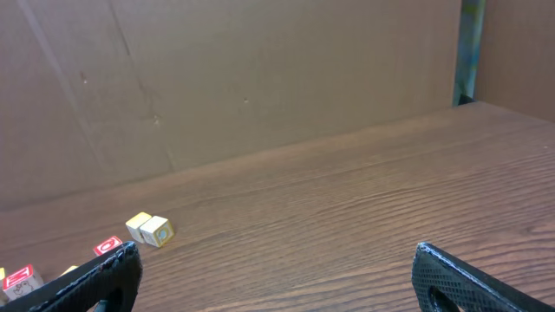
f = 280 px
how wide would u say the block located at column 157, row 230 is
~4.3 cm
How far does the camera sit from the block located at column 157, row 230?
~39.6 cm
